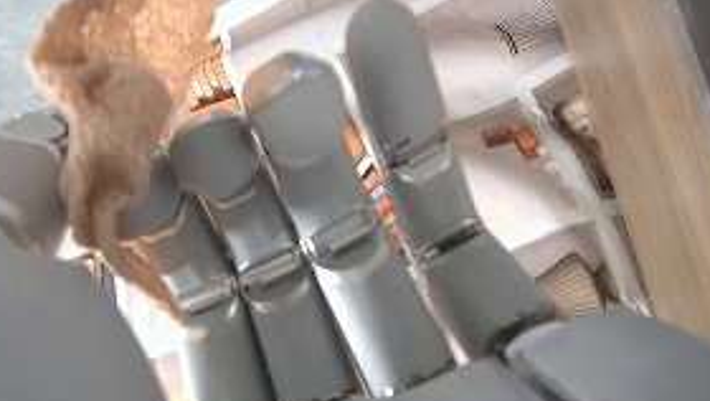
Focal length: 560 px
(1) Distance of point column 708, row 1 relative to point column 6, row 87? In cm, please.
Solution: ~128.7 cm
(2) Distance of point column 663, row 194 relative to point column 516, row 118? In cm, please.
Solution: ~24.7 cm
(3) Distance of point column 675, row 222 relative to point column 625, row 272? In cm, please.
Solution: ~13.2 cm
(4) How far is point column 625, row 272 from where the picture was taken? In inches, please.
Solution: ~26.1 in
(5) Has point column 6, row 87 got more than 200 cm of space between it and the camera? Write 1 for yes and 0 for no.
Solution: 0
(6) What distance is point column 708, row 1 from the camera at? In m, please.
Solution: ~0.342 m
